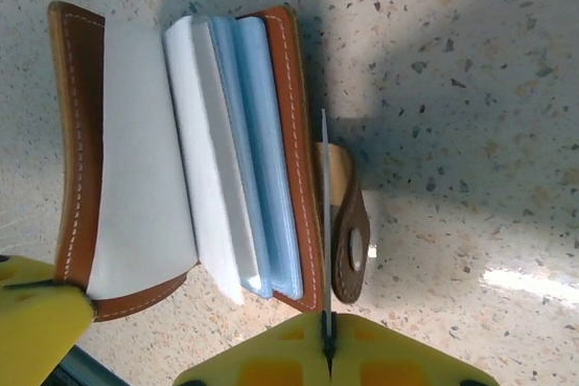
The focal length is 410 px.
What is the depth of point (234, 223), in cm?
12.9
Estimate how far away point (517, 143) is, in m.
0.105
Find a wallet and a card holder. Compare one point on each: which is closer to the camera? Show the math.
Wallet: pixel (192, 158), depth ≈ 13.2 cm
Card holder: pixel (76, 28), depth ≈ 10.9 cm
Depths: 10.9 < 13.2
Closer to the camera: card holder
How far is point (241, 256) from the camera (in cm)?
13.2
